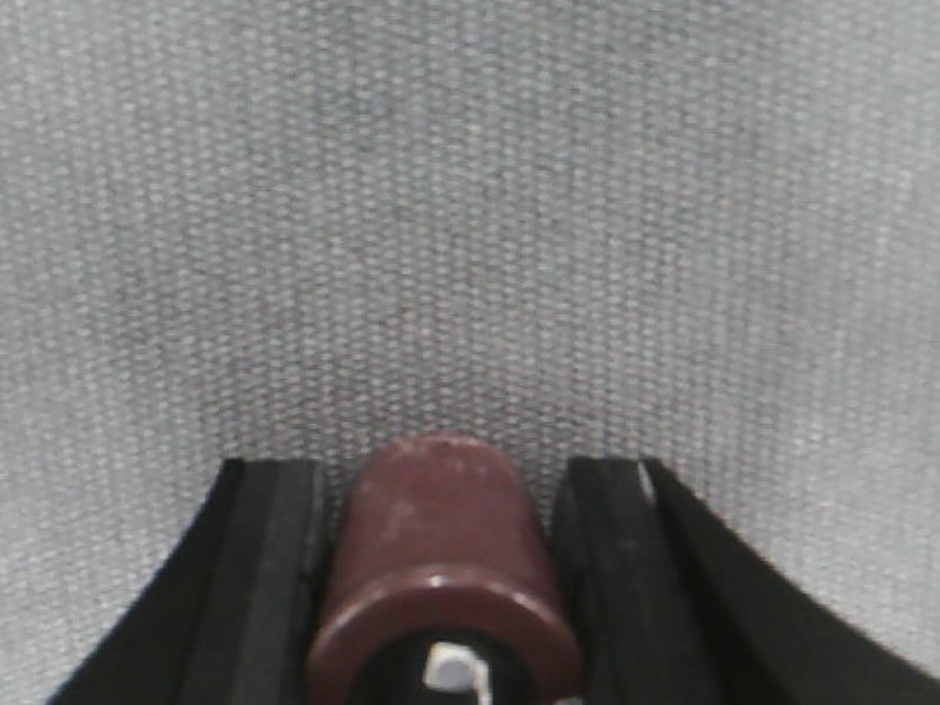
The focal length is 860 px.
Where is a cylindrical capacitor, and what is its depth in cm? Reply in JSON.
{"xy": [447, 639], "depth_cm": 8.7}
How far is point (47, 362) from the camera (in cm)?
11.9
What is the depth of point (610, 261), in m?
0.118
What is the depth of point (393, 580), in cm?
8.6
